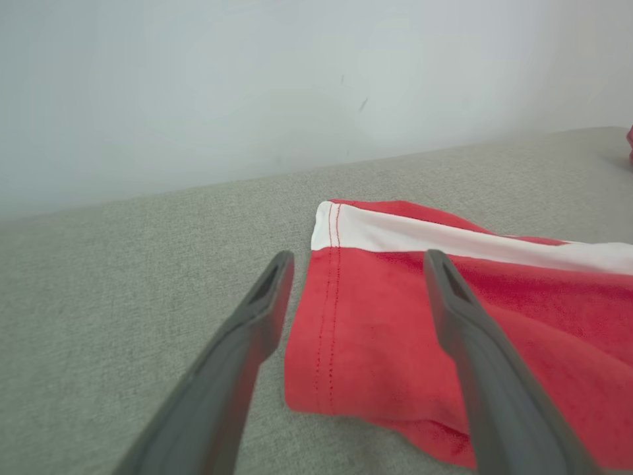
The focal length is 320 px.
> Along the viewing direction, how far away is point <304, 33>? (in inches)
14.4 in
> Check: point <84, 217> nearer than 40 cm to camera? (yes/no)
yes
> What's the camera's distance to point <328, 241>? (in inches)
8.8 in
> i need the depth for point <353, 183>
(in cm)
29.7 cm
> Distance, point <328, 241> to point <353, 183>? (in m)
0.095 m
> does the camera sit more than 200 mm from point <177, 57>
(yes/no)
yes
